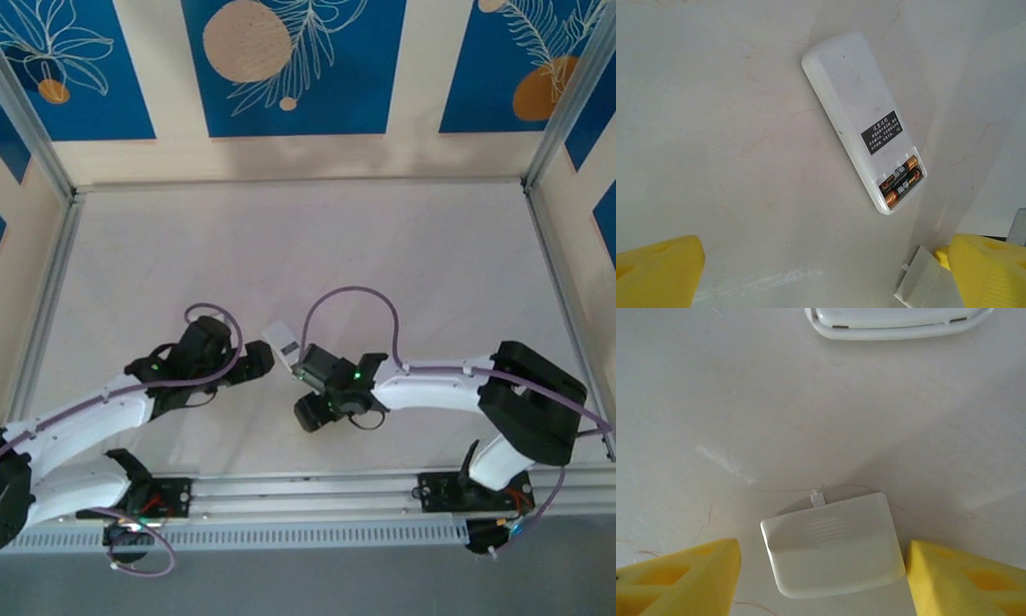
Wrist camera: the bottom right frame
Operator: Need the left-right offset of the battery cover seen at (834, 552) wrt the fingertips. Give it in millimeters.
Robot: Right 4 mm
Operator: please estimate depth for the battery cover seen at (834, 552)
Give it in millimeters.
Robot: 94 mm
